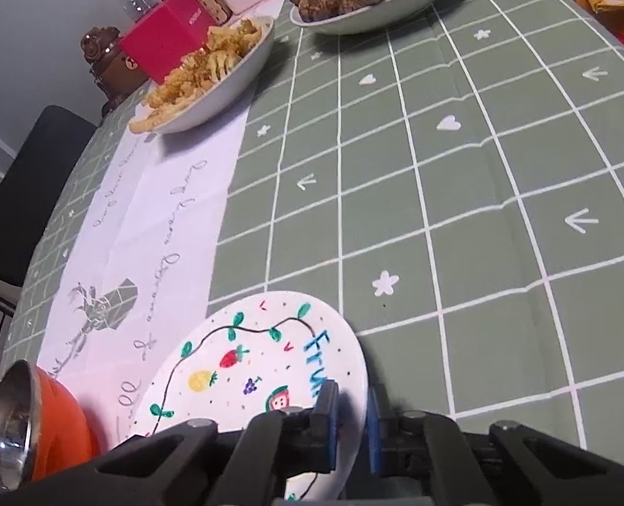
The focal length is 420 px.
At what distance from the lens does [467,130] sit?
8.81 inches

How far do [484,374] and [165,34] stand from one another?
668 millimetres

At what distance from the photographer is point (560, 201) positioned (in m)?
0.168

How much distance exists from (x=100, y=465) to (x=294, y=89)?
35.7 centimetres

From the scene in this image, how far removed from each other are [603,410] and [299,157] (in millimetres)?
247

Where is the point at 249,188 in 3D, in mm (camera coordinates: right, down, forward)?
(-47, -48, 313)

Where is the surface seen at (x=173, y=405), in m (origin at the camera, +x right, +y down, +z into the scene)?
(-0.071, 0.075, 0.198)

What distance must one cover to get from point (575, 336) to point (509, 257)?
4.7cm

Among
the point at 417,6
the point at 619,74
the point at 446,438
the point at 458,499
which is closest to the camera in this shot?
the point at 458,499

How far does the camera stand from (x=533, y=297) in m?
0.154

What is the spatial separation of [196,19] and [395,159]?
1.860 feet

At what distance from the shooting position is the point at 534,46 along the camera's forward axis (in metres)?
0.231

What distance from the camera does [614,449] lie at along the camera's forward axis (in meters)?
0.106

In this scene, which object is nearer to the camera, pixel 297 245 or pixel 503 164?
pixel 503 164

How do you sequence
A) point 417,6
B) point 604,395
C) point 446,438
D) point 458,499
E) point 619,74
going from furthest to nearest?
1. point 417,6
2. point 619,74
3. point 604,395
4. point 446,438
5. point 458,499

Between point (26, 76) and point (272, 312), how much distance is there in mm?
1078

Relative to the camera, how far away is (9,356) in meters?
0.471

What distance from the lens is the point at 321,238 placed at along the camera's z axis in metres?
0.241

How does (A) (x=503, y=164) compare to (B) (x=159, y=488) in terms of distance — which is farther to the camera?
(A) (x=503, y=164)

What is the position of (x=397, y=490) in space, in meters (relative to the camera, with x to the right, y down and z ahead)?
(0.029, 0.084, 0.133)

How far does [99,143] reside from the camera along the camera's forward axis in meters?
0.708

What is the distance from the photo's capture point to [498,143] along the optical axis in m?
0.207

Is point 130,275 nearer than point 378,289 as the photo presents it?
No
